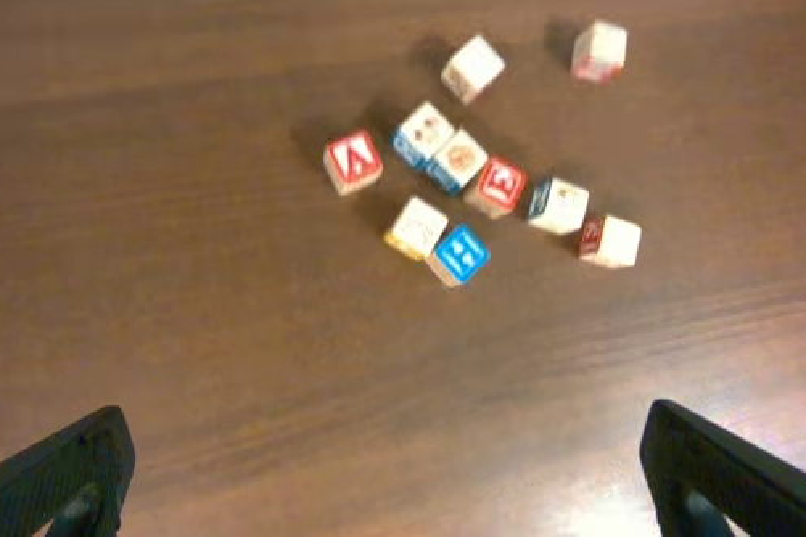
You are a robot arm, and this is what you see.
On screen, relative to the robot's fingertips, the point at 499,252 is higher.
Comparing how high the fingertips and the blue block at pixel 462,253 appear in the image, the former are lower.
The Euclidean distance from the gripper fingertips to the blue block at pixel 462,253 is 274 millimeters.
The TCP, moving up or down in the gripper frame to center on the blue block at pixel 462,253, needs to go 91 millimeters down.
